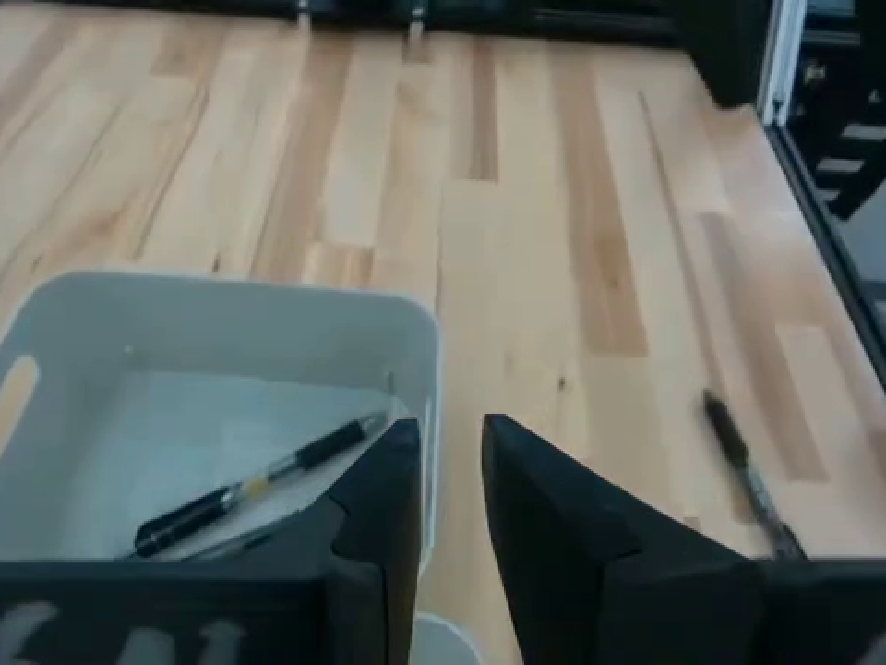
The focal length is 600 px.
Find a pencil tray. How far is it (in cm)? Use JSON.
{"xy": [163, 379], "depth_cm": 34.2}
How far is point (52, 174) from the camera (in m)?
0.447
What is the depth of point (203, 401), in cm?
33.5
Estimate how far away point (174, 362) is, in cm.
33.7
